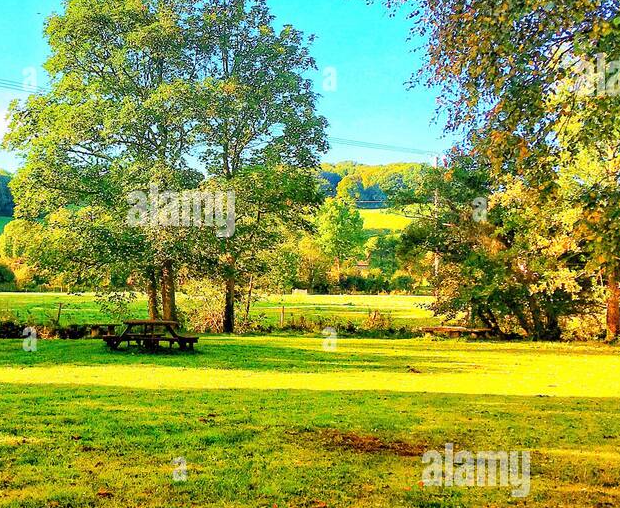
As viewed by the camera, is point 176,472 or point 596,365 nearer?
point 176,472

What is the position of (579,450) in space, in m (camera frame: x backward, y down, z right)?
(-10.18, 2.73, 3.61)

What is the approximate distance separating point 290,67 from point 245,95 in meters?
3.13

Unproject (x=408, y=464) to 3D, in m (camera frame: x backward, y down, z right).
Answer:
(-8.81, 2.64, 1.17)

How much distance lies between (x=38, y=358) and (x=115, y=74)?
14268 mm

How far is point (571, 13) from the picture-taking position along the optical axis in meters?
6.64

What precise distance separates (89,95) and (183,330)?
10586 millimetres

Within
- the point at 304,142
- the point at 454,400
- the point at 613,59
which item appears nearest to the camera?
the point at 613,59

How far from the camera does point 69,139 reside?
25600 millimetres

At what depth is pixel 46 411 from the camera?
415 inches

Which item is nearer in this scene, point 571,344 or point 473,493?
point 473,493

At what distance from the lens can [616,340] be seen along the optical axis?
102 feet

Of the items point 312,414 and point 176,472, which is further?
point 312,414

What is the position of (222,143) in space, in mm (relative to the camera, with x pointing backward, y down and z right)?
(-28016, -4631, -3757)

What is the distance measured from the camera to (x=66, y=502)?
20.8 feet

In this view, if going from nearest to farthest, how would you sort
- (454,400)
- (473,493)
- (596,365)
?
(473,493), (454,400), (596,365)

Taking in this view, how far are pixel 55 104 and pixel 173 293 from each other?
30.8 feet

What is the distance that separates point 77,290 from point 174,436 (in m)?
18.4

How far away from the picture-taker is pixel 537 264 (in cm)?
3002

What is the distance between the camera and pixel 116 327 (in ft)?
73.7

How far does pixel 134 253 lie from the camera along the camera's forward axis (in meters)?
25.3

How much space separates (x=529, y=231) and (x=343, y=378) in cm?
1477

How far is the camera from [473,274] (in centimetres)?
3251
